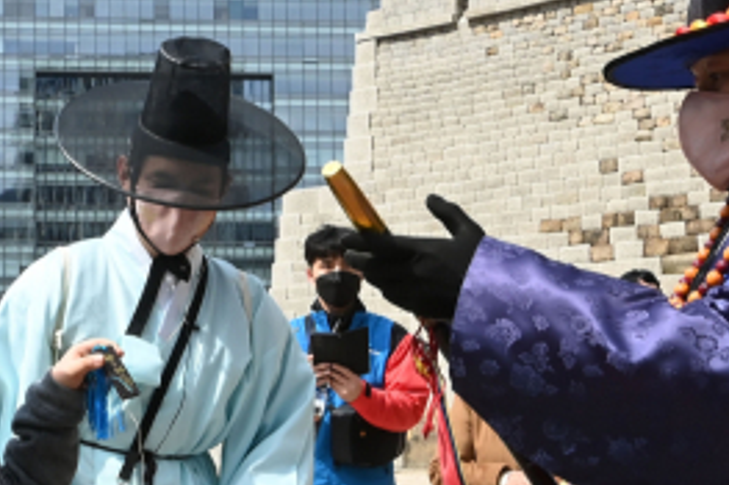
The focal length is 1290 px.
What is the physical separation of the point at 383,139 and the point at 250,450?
20071 mm

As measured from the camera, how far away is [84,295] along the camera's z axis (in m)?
2.80

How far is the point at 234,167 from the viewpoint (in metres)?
2.82

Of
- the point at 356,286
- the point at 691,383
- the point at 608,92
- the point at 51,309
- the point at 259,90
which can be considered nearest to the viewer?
the point at 691,383

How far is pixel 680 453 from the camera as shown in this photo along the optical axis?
47.3 inches

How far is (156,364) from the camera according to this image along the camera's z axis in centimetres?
269

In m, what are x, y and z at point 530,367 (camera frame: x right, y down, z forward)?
(0.16, 0.12, 1.26)

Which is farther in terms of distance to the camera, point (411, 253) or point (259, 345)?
point (259, 345)

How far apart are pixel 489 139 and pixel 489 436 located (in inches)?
700

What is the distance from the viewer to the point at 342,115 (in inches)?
2858

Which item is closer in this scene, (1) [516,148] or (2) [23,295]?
(2) [23,295]

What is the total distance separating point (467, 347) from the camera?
4.19 feet

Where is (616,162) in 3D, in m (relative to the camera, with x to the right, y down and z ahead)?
(3.78, -1.20, 19.43)

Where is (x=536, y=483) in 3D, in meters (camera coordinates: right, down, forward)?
(0.21, 0.29, 1.54)

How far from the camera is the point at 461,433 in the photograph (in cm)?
381

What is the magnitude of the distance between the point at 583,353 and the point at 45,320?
1767 mm

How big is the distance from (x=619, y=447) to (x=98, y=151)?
74.2 inches

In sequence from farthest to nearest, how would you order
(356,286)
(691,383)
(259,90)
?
(259,90) > (356,286) > (691,383)

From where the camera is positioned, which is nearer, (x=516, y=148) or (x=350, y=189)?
(x=350, y=189)

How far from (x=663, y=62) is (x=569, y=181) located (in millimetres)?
18424

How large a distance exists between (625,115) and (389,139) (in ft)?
15.5

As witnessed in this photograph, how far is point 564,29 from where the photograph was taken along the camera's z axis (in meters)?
20.8

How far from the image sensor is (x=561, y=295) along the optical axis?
4.16 feet
